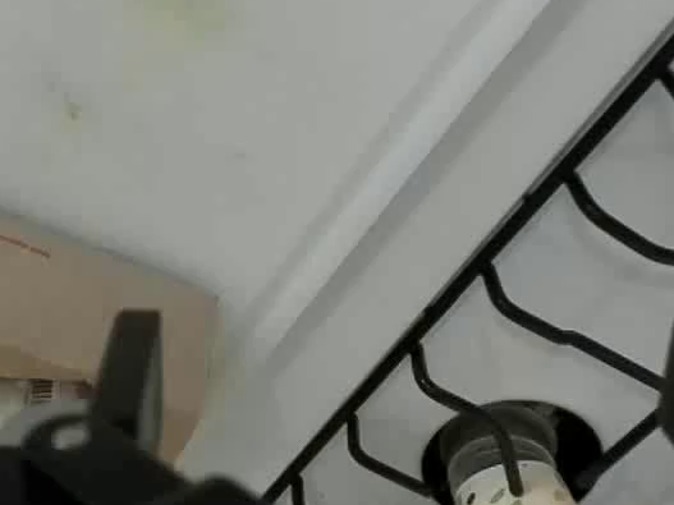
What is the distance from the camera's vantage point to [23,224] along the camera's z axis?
372mm

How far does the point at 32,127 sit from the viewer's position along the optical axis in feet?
1.172

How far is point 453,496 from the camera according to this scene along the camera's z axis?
535mm

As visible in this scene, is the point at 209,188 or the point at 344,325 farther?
the point at 344,325

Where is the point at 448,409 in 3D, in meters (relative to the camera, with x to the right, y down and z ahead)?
(0.057, 0.083, 0.505)

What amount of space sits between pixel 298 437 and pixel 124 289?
0.181m

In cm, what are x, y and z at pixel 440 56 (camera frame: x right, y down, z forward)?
(3.7, -7.2, 34.9)

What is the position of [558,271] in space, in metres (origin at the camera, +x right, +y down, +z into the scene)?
(0.102, 0.009, 0.455)

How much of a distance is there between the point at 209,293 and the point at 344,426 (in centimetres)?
14.4

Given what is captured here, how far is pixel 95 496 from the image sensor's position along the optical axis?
3.97 inches

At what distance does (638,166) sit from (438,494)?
0.717 feet

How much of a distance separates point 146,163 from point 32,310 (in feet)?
0.244

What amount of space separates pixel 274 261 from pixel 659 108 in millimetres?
173

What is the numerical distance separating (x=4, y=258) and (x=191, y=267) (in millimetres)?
81

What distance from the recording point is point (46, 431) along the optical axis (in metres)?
0.112

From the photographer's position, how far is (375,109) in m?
0.360

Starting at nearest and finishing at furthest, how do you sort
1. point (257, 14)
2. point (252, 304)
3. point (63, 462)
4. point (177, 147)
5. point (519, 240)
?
point (63, 462) → point (257, 14) → point (177, 147) → point (252, 304) → point (519, 240)

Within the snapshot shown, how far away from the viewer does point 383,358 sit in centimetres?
48.5

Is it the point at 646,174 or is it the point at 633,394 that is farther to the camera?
the point at 633,394

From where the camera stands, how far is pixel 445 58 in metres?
0.350

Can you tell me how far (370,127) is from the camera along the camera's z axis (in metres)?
0.364

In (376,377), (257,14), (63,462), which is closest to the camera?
(63,462)

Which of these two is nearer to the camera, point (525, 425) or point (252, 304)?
point (252, 304)
